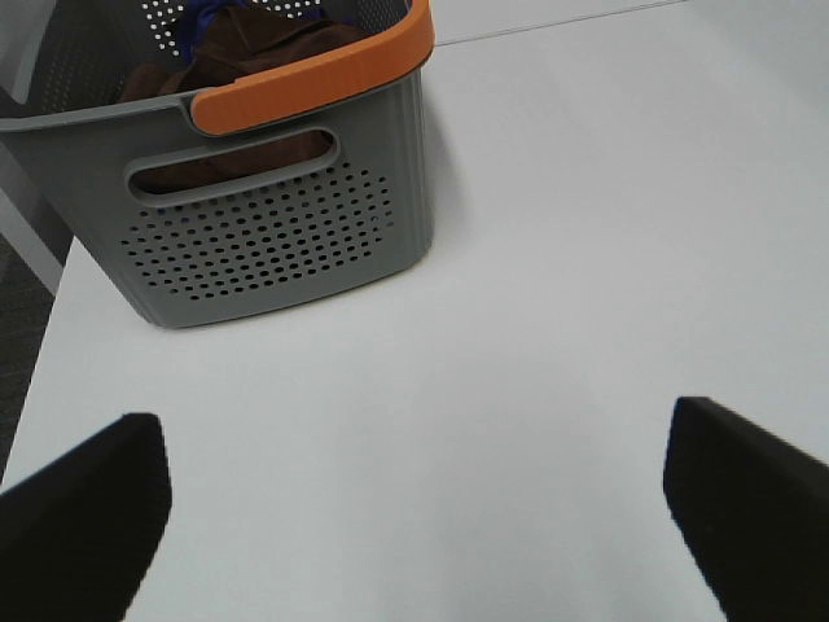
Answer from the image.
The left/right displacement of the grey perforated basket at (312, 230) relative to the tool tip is 61 millimeters left.
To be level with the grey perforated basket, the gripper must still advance 305 millimeters.
